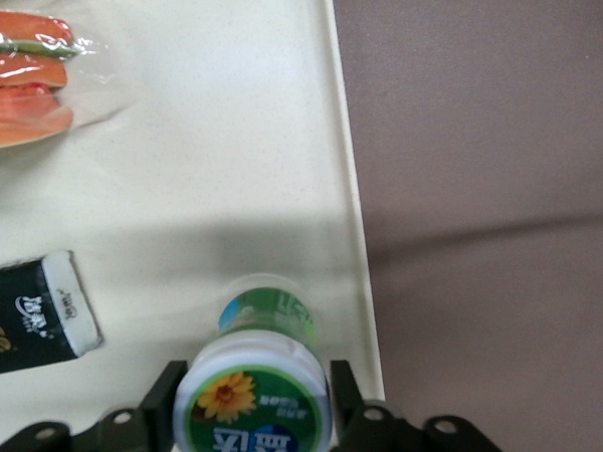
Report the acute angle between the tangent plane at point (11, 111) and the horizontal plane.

71 deg.

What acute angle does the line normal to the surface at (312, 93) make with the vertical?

2 deg.

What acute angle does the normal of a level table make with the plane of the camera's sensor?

80 deg.

